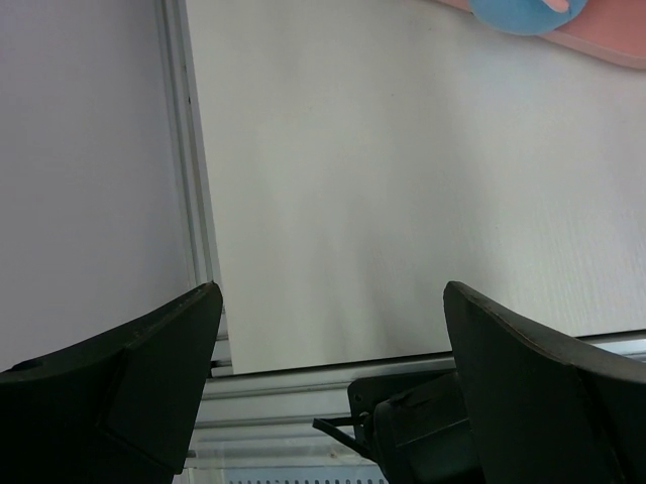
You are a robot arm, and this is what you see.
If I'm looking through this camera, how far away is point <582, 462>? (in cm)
7 cm.
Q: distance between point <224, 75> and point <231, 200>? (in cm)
15 cm.
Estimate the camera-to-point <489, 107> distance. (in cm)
35 cm.
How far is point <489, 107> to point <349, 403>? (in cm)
30 cm.
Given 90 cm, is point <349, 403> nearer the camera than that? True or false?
True.
